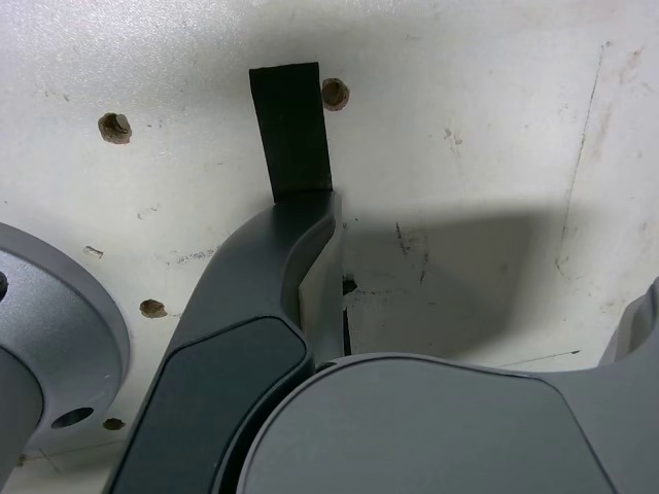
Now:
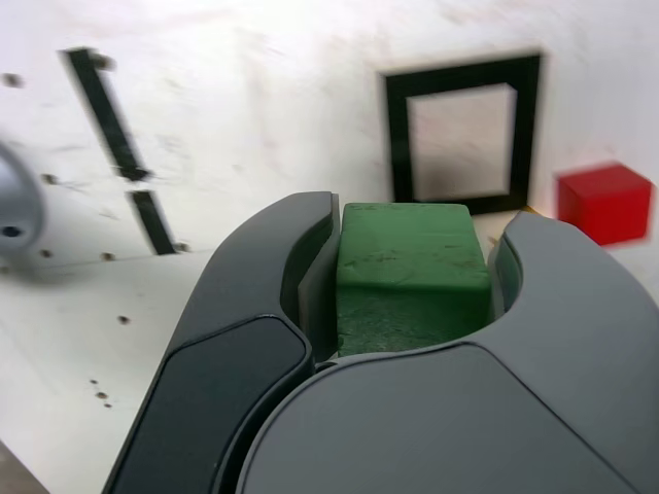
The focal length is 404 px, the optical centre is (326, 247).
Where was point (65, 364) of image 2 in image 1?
out of view
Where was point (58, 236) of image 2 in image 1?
hidden
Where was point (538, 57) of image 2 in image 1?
out of view
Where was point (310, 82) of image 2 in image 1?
out of view
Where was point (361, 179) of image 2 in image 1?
out of view
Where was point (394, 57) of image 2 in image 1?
out of view
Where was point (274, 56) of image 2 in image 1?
out of view
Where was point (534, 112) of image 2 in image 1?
out of view
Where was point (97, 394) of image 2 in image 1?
out of view
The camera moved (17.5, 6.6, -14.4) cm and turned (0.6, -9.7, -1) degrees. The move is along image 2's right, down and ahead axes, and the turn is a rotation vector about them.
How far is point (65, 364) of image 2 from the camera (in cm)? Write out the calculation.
Match in image 1: out of view, so can't triangulate
Depth: about 39.1 cm
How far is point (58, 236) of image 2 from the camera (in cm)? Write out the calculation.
Match in image 1: hidden, so can't triangulate
Depth: about 31.5 cm
